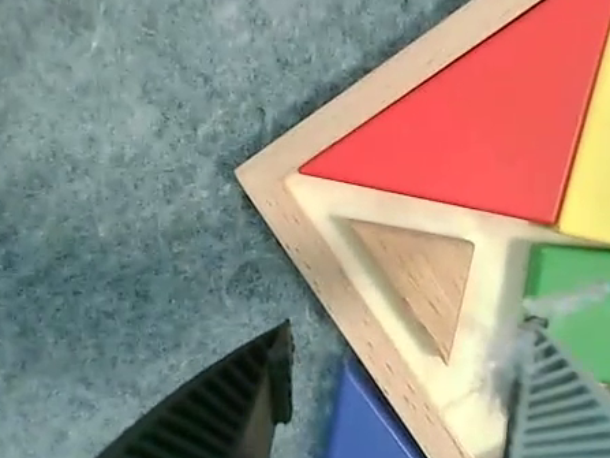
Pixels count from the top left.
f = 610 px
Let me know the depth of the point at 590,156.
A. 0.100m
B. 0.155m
B
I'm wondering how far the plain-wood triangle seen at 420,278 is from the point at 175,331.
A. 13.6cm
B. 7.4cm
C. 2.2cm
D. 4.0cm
B
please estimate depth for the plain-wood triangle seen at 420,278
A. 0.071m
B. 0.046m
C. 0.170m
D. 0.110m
C
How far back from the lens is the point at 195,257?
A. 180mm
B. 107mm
A
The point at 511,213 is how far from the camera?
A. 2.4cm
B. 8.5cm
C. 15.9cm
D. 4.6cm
C
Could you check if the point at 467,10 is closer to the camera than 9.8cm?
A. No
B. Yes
A
